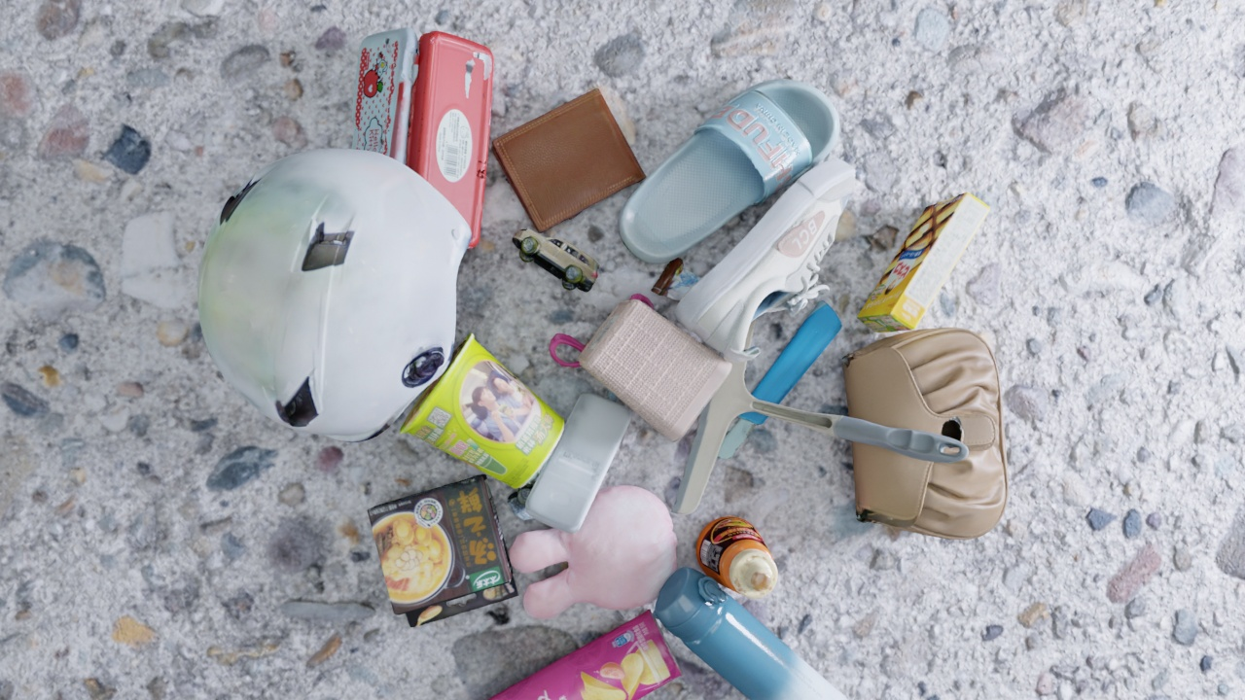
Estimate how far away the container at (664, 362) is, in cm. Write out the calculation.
Opposite edges: (597, 329), (706, 405)
Physical span across the view ~ 12.5 cm
Apparent span = sqrt((706 - 597)**2 + (405 - 329)**2) = 133 px
Focal length ~ 890 px
Depth = focal length * physical span / apparent span = 890 * 12.5 / 133 = 83.6 cm
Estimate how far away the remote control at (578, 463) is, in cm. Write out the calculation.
Opposite edges: (610, 400), (547, 524)
Physical span across the view ~ 13.0 cm
Apparent span = sqrt((610 - 547)**2 + (524 - 400)**2) = 139 px
Depth = focal length * physical span / apparent span = 890 * 13.0 / 139 = 83.2 cm
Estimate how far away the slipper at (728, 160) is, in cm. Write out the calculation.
Opposite edges: (620, 234), (827, 99)
Physical span across the view ~ 23.9 cm
Apparent span = sqrt((827 - 620)**2 + (234 - 99)**2) = 247 px
Depth = focal length * physical span / apparent span = 890 * 23.9 / 247 = 86.1 cm
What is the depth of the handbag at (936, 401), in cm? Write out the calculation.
Opposite edges: (925, 329), (925, 535)
Physical span across the view ~ 20.0 cm
Apparent span = 535 - 329 = 206 px
Depth = focal length * physical span / apparent span = 890 * 20.0 / 206 = 86.4 cm
